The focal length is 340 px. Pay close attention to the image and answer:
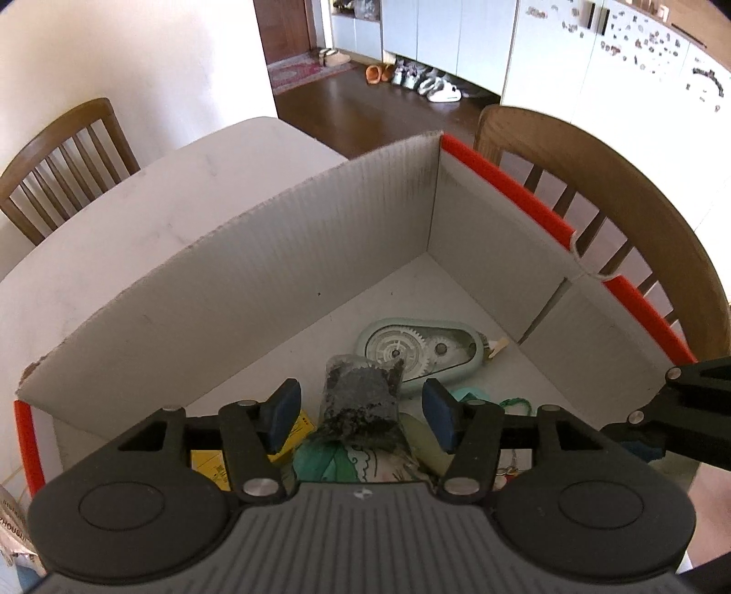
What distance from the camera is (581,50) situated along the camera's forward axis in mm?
938

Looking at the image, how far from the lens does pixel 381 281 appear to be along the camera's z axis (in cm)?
24.3

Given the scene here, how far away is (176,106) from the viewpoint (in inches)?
32.32

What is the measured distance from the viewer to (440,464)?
16.0 centimetres

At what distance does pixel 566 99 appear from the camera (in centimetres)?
118.8

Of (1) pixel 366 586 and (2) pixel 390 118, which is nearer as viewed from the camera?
(1) pixel 366 586

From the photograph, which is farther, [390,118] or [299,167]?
[390,118]

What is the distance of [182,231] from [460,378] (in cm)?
27.2

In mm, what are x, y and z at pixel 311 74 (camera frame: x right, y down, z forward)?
(-363, -1655, 2032)

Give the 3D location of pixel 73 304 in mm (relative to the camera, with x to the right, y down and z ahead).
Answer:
(-290, -2, 254)

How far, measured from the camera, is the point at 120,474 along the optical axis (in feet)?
0.172

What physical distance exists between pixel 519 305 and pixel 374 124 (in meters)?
1.775

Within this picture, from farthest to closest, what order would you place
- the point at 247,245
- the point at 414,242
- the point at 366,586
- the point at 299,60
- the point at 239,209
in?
the point at 299,60, the point at 239,209, the point at 414,242, the point at 247,245, the point at 366,586

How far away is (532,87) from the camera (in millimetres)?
1294

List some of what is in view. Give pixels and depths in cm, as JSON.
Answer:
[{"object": "dark bag", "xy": [360, 402], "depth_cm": 16.2}, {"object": "box", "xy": [255, 274], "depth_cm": 16.7}]

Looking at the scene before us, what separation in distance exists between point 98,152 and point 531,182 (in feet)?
3.465

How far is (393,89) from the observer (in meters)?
1.887

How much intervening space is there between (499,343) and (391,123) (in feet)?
5.847
